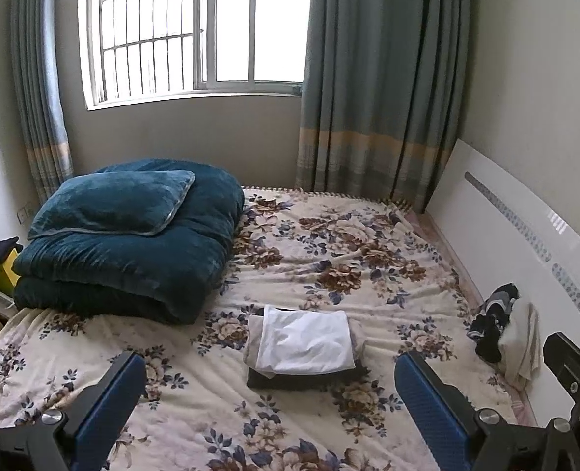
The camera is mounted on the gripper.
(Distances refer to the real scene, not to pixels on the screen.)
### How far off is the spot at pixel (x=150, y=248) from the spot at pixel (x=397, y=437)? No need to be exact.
857 mm

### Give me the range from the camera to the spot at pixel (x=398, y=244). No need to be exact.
1254 mm

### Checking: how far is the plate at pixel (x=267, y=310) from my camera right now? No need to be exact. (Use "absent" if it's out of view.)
absent

